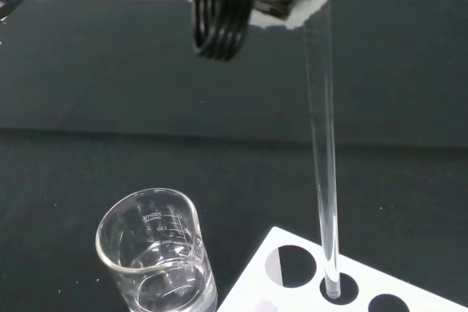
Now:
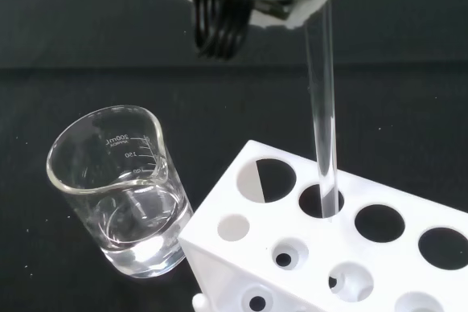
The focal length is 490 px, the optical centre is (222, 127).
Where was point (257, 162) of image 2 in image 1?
[280, 247]
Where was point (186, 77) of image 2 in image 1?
[204, 147]
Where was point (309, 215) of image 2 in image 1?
[330, 303]
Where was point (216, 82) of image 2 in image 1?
[232, 153]
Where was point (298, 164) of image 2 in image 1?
[316, 252]
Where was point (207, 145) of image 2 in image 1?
[225, 215]
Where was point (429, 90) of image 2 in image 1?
[425, 173]
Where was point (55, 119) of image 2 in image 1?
[82, 182]
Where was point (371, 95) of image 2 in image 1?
[373, 175]
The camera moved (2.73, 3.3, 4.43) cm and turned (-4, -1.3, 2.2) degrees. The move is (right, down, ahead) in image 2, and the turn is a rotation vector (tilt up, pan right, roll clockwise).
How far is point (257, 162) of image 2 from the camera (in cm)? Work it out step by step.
Match in image 1: (280, 247)
Lens distortion: small
Corrected for the turn = (280, 247) rotated by (4, 1.3, -2.2) degrees = (294, 209)
Parallax in y = 209 - 162 = 47 px
Pixels from centre = 209 - 127 = 82 px
Depth = (focal length * move down - pixels from centre * move ahead) / parallax = (490 * 3.3 - 82 * 4.43) / 47 = (1617 - 363.26) / 47 = 1253.74 / 47 = 26.7 cm
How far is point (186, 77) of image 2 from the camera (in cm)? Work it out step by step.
Match in image 1: (204, 147)
Lens distortion: small
Corrected for the turn = (204, 147) rotated by (4, 1.3, -2.2) degrees = (215, 113)
Parallax in y = 113 - 77 = 36 px
Pixels from centre = 113 - 127 = -14 px
Depth = (focal length * move down - pixels from centre * move ahead) / parallax = (490 * 3.3 - (-14) * 4.43) / 36 = (1617 - (-62.02)) / 36 = 1679.02 / 36 = 46.6 cm
